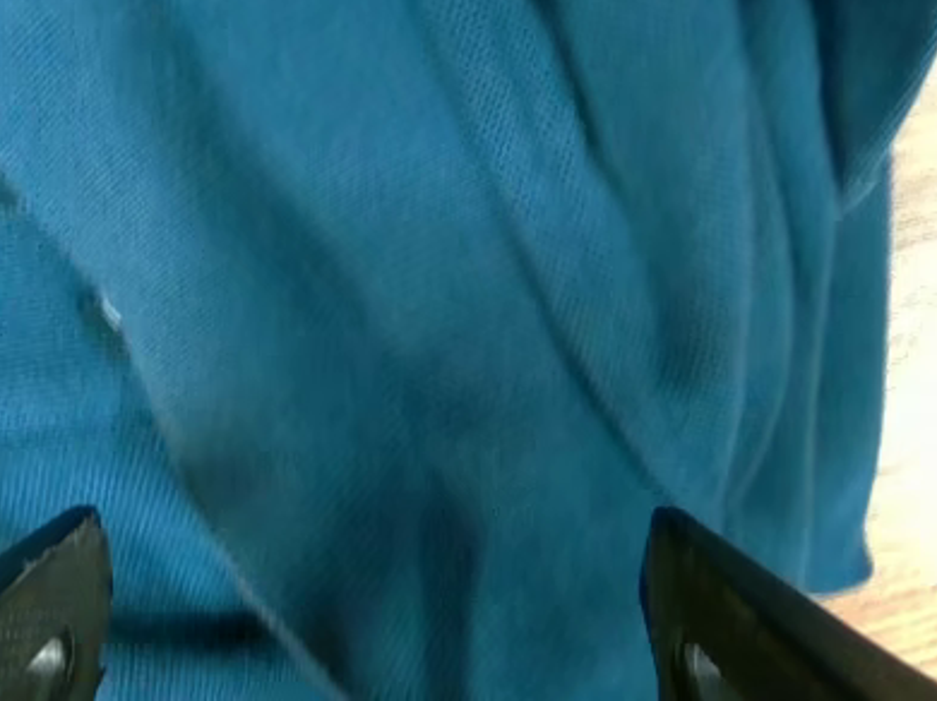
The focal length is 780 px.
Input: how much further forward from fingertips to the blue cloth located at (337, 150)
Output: 5.5cm.
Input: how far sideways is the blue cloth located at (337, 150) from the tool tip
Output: Left by 0.7cm.
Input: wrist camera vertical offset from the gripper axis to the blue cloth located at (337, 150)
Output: Up by 3.3cm.
